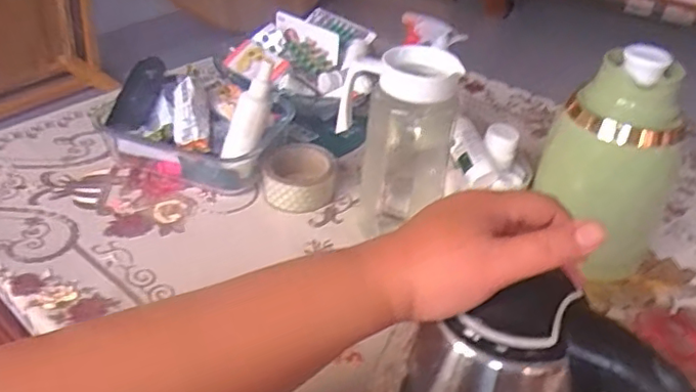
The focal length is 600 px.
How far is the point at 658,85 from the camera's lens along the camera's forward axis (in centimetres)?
53.5

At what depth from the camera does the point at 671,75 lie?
540 mm

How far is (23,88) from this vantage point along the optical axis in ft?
6.343

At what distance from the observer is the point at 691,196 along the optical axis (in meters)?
0.774

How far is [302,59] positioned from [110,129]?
28.1 centimetres

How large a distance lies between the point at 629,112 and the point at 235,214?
0.428m

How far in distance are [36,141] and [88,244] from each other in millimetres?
238

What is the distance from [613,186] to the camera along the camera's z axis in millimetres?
569

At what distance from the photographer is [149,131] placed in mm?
708

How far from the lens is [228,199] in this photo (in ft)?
2.294

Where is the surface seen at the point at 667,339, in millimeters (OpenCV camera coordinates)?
(305, 137, 574)

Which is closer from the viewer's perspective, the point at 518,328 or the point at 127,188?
the point at 518,328

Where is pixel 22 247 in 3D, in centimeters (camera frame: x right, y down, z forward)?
(-33.5, 5.2, 61.2)

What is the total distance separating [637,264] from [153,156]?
565 millimetres

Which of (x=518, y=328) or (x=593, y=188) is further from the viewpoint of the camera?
(x=593, y=188)

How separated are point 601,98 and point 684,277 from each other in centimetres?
23.1

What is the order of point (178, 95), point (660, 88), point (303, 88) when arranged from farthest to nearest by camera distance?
point (303, 88), point (178, 95), point (660, 88)

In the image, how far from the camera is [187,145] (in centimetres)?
68.9

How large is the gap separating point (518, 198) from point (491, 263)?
2.17 inches

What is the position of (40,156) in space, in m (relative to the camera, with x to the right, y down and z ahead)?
(-0.388, -0.050, 0.748)

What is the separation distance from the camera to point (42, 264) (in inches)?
23.51

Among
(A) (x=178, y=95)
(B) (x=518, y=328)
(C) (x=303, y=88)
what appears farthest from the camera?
(C) (x=303, y=88)

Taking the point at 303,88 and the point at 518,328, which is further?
the point at 303,88
